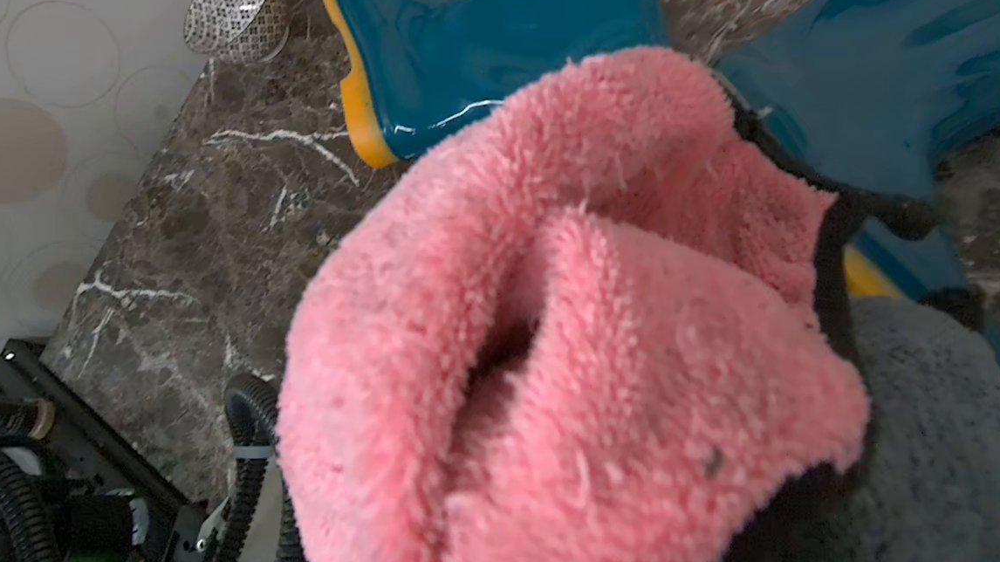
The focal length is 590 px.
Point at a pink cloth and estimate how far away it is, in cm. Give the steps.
Pixel: (566, 378)
Endpoints: (375, 209), (725, 547)
Apparent size = √((725 − 375)² + (547 − 209)²) = 487 px
Physical size ≈ 5.8 cm
Depth = focal length × physical size ÷ apparent size = 590 × 5.8 ÷ 487 = 7.0 cm
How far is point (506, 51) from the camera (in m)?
0.483
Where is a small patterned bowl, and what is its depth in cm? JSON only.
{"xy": [235, 18], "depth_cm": 61.9}
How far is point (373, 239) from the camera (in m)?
0.079
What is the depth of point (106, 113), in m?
0.680
